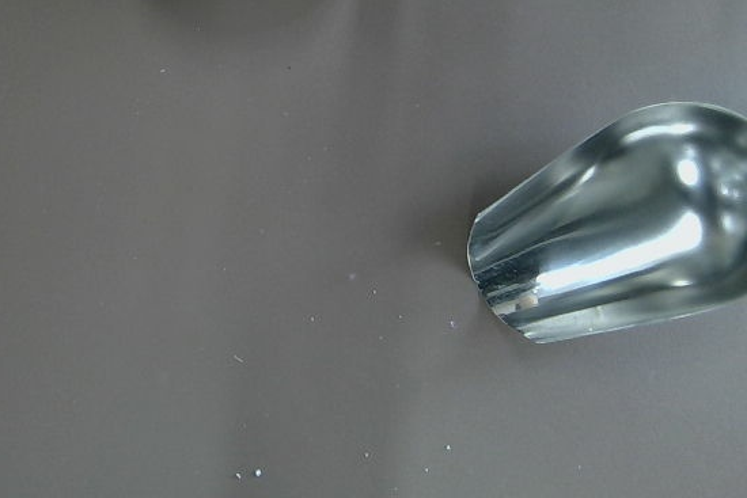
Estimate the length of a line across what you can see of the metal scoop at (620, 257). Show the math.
Actual size ≈ 9.6 cm
Edges: (595, 133), (634, 326)
Size in the image = √((634 − 595)² + (326 − 133)²) = 197 px
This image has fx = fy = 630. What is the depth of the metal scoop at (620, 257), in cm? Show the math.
Distance from the camera = focal length × actual size / size in the image = 630 × 9.6 / 197 = 30.7 cm
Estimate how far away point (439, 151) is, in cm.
35.0
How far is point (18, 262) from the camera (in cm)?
37.7
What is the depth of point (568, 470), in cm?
31.8
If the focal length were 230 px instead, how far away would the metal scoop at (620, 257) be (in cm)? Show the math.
Distance from the camera = focal length × actual size / size in the image = 230 × 9.6 / 197 = 11.2 cm
